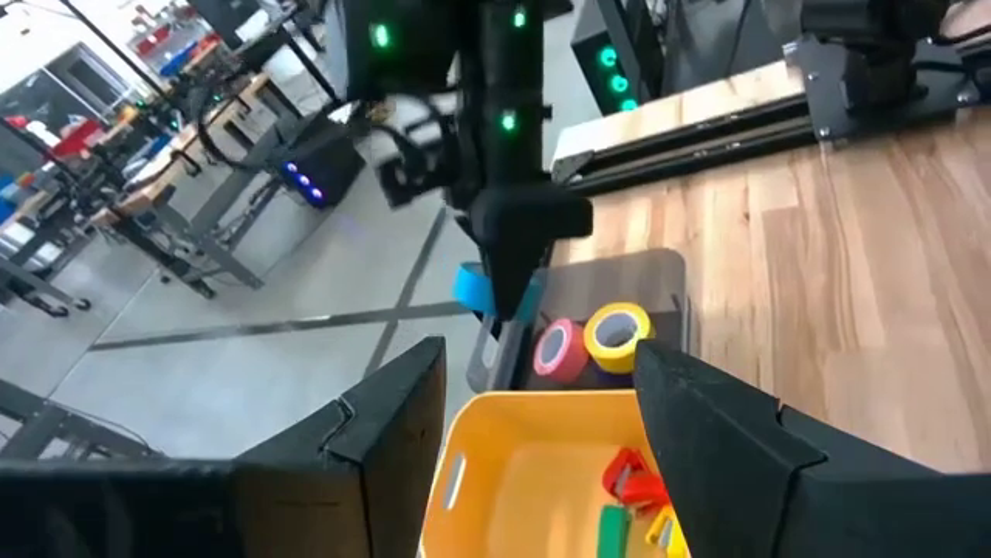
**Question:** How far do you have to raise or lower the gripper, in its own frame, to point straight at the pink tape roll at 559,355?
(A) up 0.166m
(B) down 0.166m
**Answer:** B

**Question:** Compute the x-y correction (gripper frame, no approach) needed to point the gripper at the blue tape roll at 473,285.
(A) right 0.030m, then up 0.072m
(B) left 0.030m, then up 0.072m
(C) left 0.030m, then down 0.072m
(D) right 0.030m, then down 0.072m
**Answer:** C

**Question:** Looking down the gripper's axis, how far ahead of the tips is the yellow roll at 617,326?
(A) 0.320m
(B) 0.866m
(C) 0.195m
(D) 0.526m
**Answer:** A

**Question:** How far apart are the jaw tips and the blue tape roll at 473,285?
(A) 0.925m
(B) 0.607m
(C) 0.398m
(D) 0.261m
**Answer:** D

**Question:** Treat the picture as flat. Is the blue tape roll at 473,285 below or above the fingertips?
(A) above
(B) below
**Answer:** A

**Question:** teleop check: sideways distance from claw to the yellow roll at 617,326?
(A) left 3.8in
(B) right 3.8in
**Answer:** B

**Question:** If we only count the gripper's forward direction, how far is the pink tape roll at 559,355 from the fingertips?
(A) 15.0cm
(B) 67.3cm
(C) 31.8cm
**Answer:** C

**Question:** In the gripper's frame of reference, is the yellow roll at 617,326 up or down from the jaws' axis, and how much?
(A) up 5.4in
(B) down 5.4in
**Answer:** B

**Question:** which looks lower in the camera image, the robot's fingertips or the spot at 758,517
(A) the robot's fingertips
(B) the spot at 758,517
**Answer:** B

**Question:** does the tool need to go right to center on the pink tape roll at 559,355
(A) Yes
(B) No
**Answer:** A

